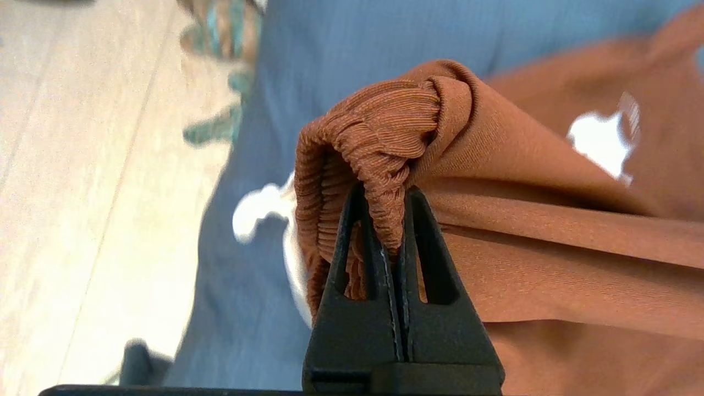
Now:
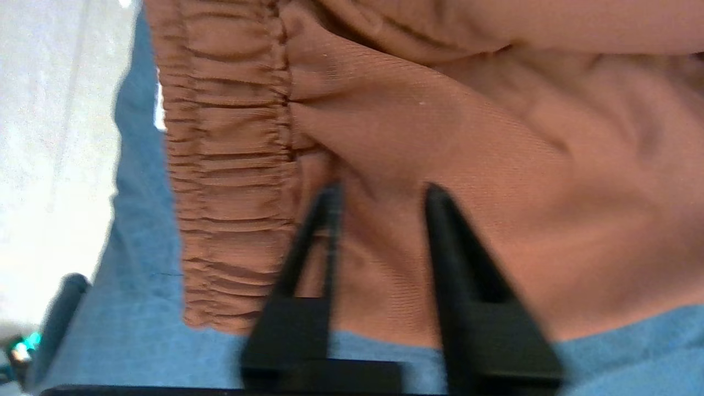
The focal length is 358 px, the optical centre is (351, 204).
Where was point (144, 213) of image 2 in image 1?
[243, 276]
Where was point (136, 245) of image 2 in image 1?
[234, 302]
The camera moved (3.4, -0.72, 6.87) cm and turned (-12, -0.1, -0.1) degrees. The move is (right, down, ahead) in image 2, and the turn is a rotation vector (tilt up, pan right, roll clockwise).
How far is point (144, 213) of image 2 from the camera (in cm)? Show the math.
Same point in image 1: (243, 276)
Lens distortion: small
Corrected for the turn = (243, 276) rotated by (12, 0.1, 0.1) degrees = (246, 200)
Parallax in x = 246 - 144 = 102 px
Pixels from centre = 246 - 351 = -105 px
Depth = (focal length * move right - pixels from centre * move ahead) / parallax = (358 * 3.4 - (-105) * 6.87) / 102 = (1217.2 - (-721.35)) / 102 = 1938.55 / 102 = 19.0 cm
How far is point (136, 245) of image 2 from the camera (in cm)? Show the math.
Same point in image 1: (234, 302)
Lens distortion: small
Corrected for the turn = (234, 302) rotated by (12, 0.1, 0.1) degrees = (239, 224)
Parallax in x = 239 - 136 = 103 px
Pixels from centre = 239 - 351 = -112 px
Depth = (focal length * move right - pixels from centre * move ahead) / parallax = (358 * 3.4 - (-112) * 6.87) / 103 = (1217.2 - (-769.44)) / 103 = 1986.64 / 103 = 19.3 cm
